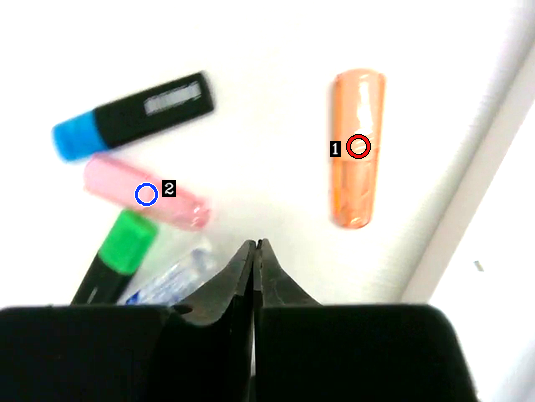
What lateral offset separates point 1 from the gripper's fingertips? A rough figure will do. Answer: Right 5 cm
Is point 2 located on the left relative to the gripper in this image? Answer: Yes
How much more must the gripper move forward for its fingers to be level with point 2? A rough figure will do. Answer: Around 5 cm
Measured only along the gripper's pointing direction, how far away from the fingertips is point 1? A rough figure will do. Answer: Around 5 cm
